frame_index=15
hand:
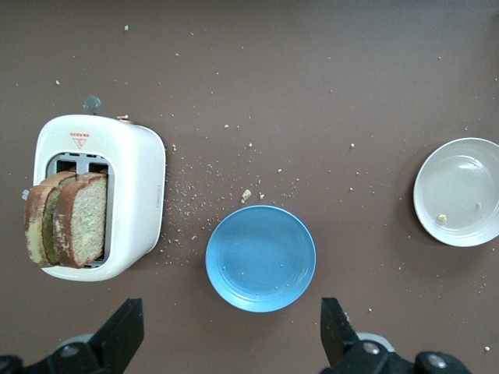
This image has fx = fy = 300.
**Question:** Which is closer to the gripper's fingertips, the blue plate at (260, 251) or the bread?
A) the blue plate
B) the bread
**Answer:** B

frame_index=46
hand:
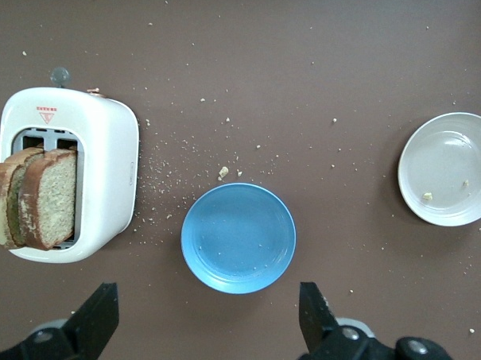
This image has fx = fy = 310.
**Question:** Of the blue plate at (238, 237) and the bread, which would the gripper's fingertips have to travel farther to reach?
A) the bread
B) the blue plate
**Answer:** B

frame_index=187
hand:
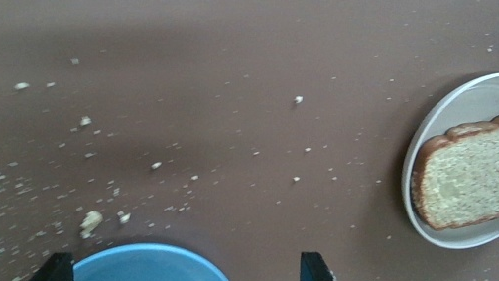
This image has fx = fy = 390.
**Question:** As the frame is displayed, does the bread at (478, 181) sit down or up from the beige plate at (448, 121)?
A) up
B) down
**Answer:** B

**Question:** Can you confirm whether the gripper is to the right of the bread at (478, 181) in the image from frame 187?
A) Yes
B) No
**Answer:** B

